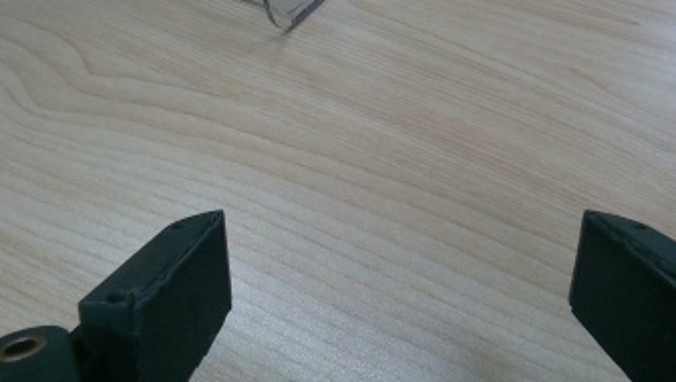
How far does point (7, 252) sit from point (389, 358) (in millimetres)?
126

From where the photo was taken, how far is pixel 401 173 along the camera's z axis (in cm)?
16.4

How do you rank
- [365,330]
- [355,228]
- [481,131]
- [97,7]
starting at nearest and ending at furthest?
[365,330] → [355,228] → [481,131] → [97,7]

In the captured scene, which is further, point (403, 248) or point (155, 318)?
point (403, 248)

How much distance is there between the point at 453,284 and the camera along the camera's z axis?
13.8 centimetres

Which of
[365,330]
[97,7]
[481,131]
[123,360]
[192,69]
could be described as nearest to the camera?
[123,360]

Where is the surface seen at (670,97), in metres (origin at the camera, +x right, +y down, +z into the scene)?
(0.151, -0.043, 0.190)

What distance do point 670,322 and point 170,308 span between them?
0.268 feet

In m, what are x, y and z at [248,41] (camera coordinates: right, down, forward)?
(-0.042, -0.070, 0.210)

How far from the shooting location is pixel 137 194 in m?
0.159

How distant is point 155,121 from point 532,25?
186 mm

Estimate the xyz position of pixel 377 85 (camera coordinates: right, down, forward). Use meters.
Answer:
(0.017, -0.046, 0.192)

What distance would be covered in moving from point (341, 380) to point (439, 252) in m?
0.053

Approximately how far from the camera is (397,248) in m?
0.145

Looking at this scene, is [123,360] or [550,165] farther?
[550,165]

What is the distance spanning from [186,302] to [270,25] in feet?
0.570

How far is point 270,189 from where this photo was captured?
159 mm

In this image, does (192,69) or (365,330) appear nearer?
(365,330)

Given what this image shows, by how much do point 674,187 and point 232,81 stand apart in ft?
0.606

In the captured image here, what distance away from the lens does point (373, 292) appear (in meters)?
0.136

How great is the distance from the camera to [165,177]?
6.41 inches

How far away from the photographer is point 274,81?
0.634ft

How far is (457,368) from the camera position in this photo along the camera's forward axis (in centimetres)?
12.2
